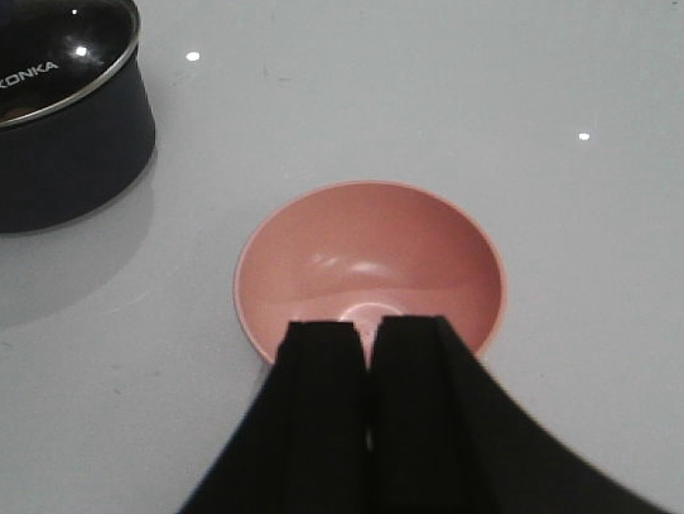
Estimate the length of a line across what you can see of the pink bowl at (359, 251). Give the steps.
Physical size ~ 15.0 cm
Opposite edges: (234, 275), (502, 263)
Size in the image = sqrt((502 - 234)**2 + (275 - 263)**2) = 268 px
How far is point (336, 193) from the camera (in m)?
0.388
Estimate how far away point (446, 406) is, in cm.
9.1
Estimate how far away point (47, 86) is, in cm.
38.3
